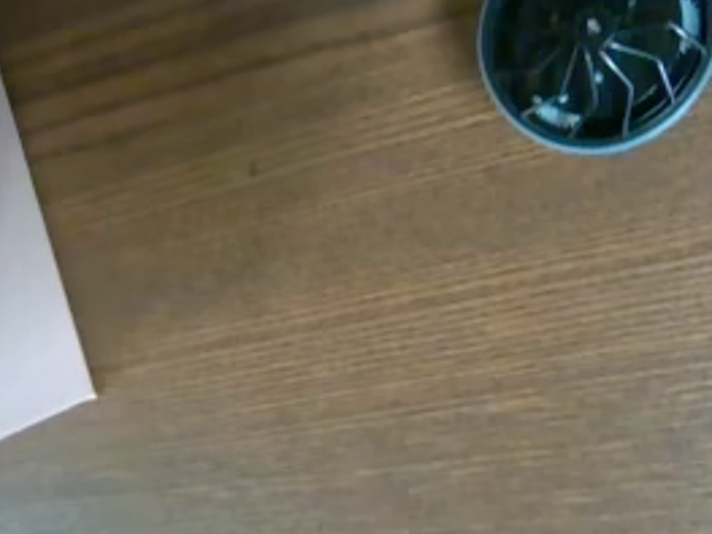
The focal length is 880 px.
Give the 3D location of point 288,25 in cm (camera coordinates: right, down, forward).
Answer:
(-1.9, -6.6, 24.8)

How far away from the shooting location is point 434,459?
0.824 ft

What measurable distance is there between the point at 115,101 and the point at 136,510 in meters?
0.132

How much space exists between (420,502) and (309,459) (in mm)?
36

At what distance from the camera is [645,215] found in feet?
0.744

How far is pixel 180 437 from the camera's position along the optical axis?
0.905 feet

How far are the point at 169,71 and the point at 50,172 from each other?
53 millimetres

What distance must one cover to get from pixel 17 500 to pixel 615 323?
21.0cm

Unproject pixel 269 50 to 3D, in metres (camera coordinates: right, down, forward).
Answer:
(-0.025, -0.060, 0.251)

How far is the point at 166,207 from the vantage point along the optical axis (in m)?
0.267

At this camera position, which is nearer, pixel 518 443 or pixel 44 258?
pixel 518 443

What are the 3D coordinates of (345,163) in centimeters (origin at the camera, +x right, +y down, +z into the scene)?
(-0.3, -2.8, 24.8)

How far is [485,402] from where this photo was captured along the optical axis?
24.5cm

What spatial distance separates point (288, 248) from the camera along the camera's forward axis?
0.257m

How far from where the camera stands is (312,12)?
0.246 metres

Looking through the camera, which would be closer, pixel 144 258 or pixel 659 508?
pixel 659 508

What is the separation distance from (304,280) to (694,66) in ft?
0.380

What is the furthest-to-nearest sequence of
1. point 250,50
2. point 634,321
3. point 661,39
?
1. point 250,50
2. point 634,321
3. point 661,39

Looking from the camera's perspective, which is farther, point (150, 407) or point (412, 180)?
point (150, 407)

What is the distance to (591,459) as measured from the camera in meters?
0.238

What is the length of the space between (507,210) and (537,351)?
3.9cm

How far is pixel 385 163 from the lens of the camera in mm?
245

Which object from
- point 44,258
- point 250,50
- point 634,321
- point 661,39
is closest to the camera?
point 661,39
